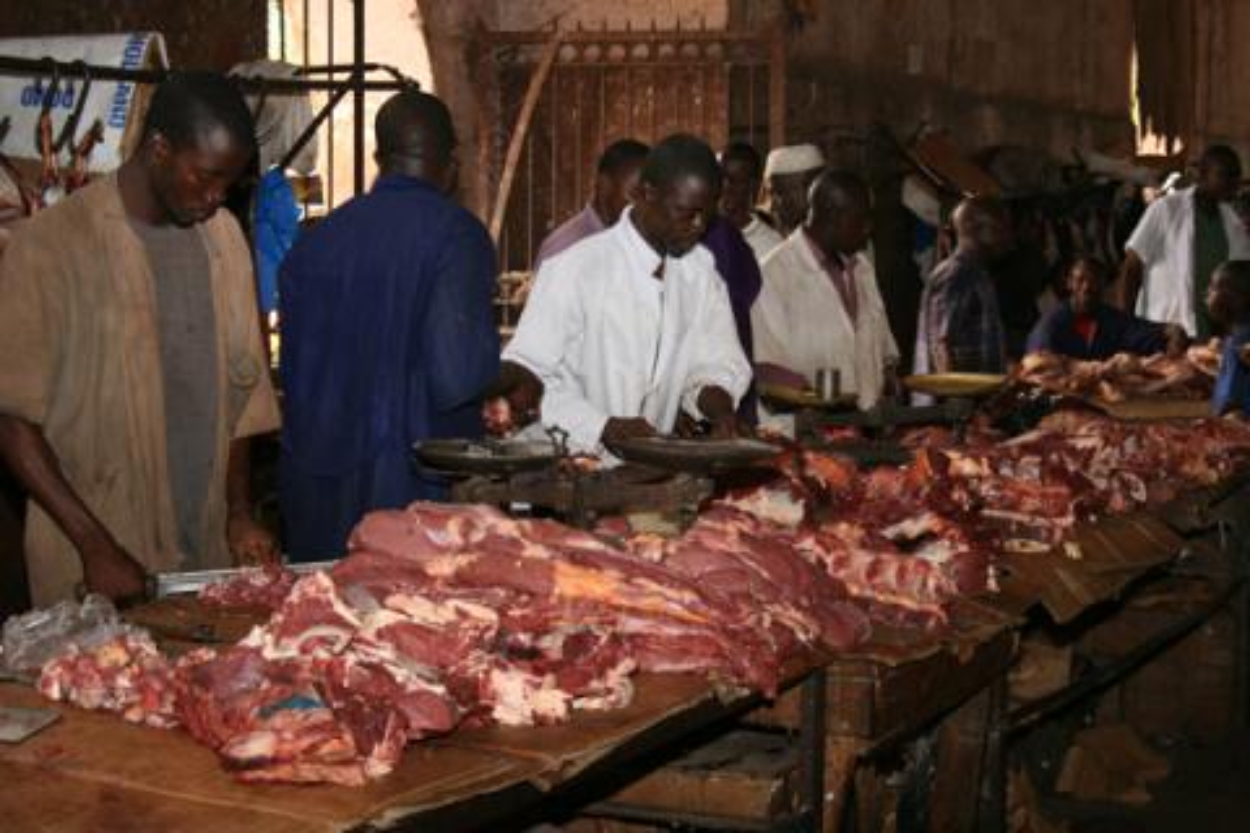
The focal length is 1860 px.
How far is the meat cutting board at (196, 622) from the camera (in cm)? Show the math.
Endpoints: (122, 613), (271, 613)
Real size ~ 32.9 cm
Size in pixels = 271 - 122 = 149 px
Depth = focal length * real size / size in pixels = 1860 * 32.9 / 149 = 410.7 cm
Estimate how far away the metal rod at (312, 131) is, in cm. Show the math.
Endpoints: (348, 84), (280, 169)
Real size ~ 44.1 cm
Size in pixels = sqrt((348 - 280)**2 + (169 - 84)**2) = 109 px
Depth = focal length * real size / size in pixels = 1860 * 44.1 / 109 = 752.5 cm
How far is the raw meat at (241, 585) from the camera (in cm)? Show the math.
Endpoints: (200, 589), (291, 589)
Real size ~ 20.8 cm
Size in pixels = 291 - 200 = 91 px
Depth = focal length * real size / size in pixels = 1860 * 20.8 / 91 = 425.1 cm
